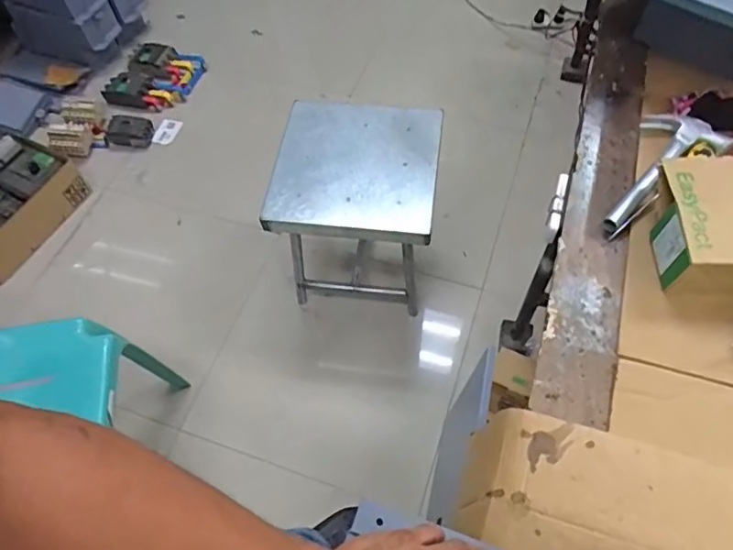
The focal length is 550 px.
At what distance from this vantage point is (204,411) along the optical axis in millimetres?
1441

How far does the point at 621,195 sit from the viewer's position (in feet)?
2.668

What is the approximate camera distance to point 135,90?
6.902 feet

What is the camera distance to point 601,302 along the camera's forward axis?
2.408 feet

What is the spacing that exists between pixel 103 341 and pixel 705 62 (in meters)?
1.199

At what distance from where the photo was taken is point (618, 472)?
0.619m

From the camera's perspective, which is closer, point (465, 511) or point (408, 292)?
point (465, 511)

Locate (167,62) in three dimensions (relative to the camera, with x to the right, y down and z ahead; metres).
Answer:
(-0.761, -0.810, 2.116)

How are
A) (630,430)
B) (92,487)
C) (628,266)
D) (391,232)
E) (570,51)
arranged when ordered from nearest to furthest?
(92,487) < (630,430) < (628,266) < (391,232) < (570,51)

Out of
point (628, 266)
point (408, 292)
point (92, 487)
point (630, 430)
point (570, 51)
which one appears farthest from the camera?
point (570, 51)

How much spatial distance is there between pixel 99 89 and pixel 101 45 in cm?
25.7

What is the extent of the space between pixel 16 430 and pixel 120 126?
184.9cm

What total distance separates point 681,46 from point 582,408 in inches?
28.00

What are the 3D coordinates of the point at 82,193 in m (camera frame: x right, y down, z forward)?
(-0.894, -0.255, 1.741)

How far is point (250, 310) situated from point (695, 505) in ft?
4.115

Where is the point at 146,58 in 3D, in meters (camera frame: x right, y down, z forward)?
(-0.845, -0.831, 2.125)

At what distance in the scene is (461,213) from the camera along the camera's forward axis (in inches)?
61.72

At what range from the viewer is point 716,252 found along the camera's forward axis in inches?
25.96

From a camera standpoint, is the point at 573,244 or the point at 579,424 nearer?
the point at 579,424

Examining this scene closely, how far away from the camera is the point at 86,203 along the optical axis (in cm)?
170.0

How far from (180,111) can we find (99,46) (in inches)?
18.99

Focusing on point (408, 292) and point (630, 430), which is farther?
point (408, 292)

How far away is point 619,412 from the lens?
0.654 metres
